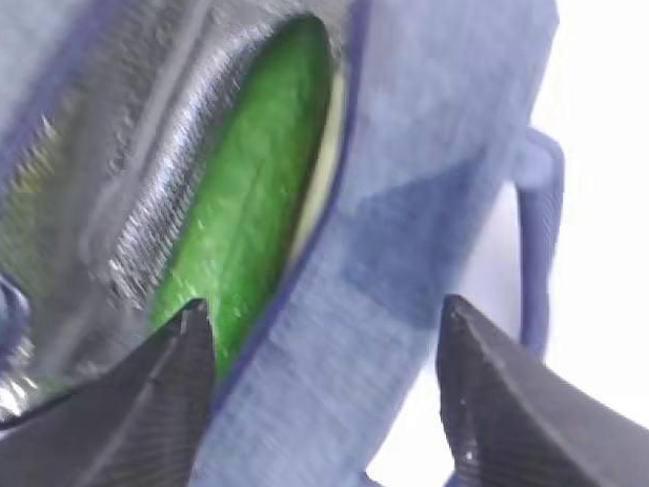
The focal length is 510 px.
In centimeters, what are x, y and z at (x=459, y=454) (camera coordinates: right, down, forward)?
(2.7, 4.3, 10.7)

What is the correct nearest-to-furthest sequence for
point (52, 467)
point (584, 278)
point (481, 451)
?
point (52, 467), point (481, 451), point (584, 278)

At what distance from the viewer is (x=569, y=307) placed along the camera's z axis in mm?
212

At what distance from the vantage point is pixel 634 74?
0.732ft

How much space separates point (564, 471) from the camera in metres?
0.063

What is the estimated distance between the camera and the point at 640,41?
0.226 meters

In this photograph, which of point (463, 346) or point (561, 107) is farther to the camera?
point (561, 107)

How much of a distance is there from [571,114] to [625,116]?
24 millimetres

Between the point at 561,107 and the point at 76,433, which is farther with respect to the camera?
the point at 561,107

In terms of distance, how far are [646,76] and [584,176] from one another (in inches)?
1.93

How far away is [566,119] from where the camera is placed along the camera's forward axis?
24.1 cm

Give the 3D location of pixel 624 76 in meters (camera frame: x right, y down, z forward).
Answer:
(0.132, -0.074, 0.227)

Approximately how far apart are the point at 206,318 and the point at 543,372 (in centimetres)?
6.7

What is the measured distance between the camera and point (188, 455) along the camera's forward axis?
0.341ft

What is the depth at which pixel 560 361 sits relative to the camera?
8.19 inches

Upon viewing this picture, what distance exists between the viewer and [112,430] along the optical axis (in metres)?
0.071
